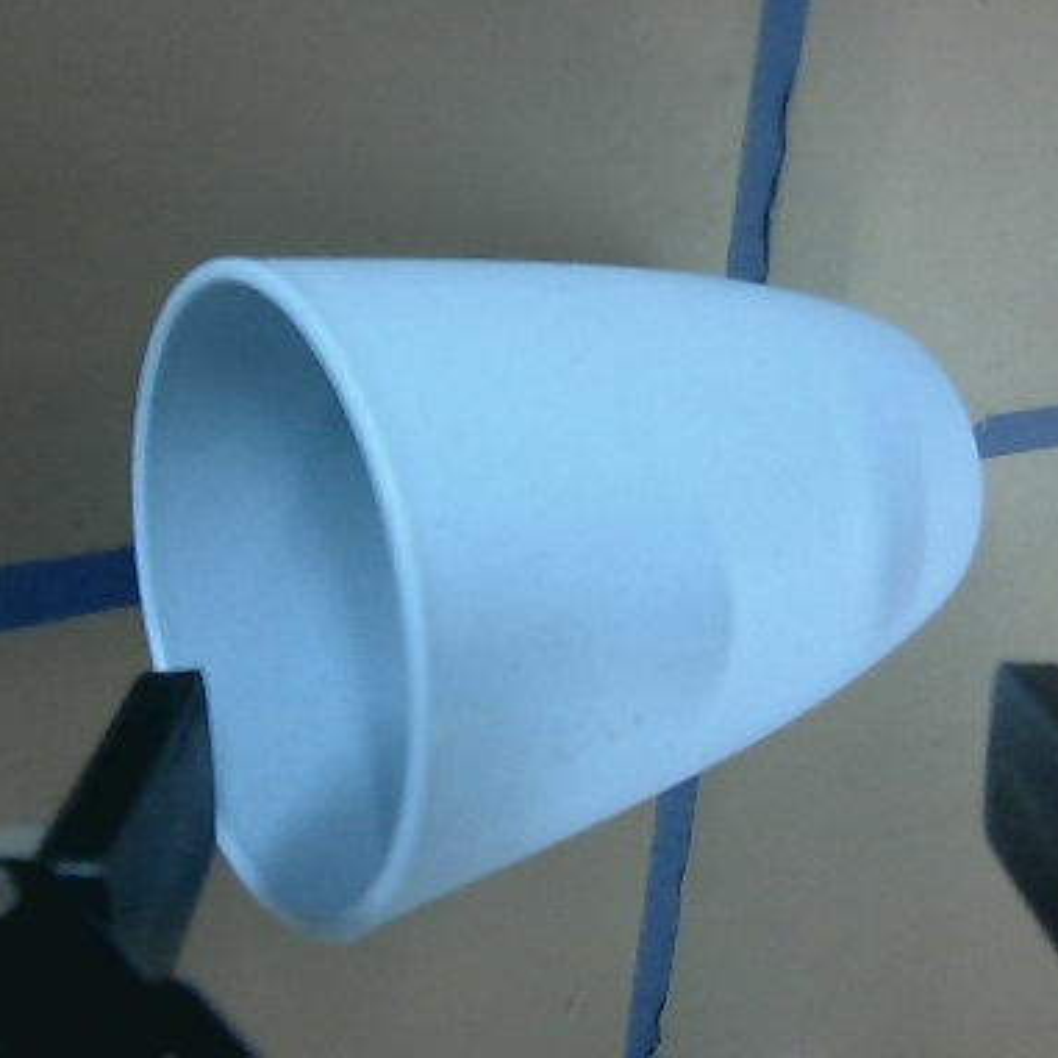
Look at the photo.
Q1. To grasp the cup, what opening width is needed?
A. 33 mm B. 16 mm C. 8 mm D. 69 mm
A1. D.

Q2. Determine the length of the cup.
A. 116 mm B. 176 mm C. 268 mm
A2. A.

